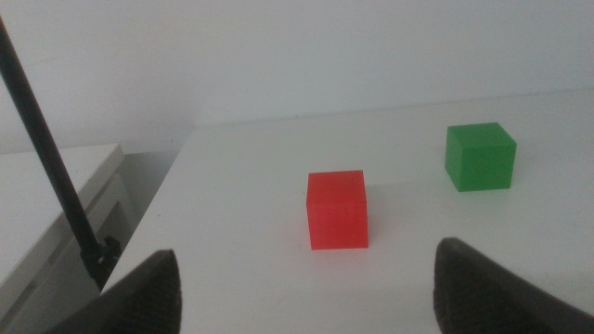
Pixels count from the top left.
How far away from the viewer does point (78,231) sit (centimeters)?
49 cm.
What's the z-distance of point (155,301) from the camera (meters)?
Approximately 0.10 m.
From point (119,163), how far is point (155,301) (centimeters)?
roughly 61 cm
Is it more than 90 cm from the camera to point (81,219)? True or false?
False.
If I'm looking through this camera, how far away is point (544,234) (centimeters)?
Roughly 37 cm from the viewpoint.
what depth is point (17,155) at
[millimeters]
The depth is 679 mm.
